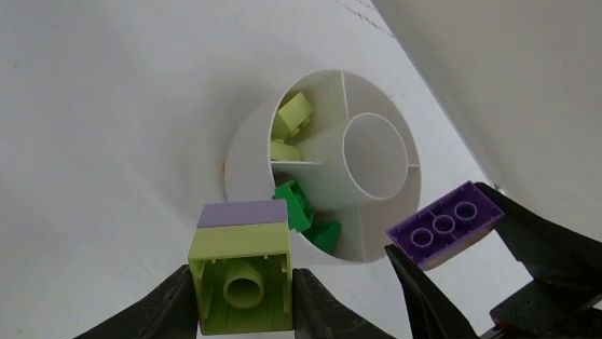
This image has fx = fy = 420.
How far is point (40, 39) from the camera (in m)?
0.303
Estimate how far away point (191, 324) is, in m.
0.129
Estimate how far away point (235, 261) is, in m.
0.137
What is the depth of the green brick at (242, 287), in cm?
14.1
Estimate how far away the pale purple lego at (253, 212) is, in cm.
15.3
